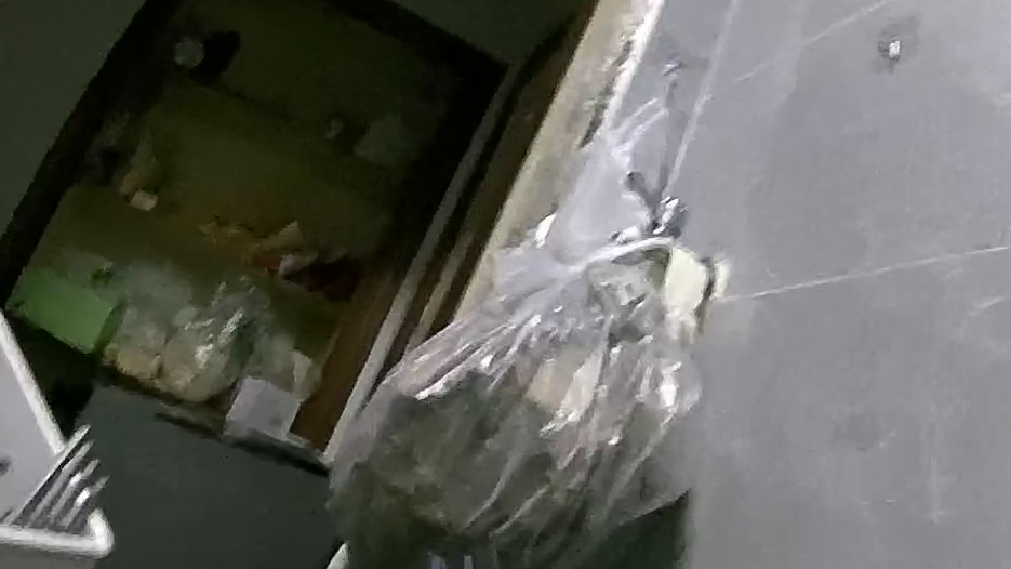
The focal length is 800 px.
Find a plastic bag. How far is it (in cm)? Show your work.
Position in the image: (511, 438)
Opposite edges: (469, 312), (646, 467)
Apparent span = sqrt((646 - 469)**2 + (467 - 312)**2) = 235 px
Physical span ~ 16.0 cm
Depth = focal length * physical span / apparent span = 800 * 16.0 / 235 = 54.5 cm
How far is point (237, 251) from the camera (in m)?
1.962
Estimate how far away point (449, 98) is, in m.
2.132
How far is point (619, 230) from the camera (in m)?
0.729
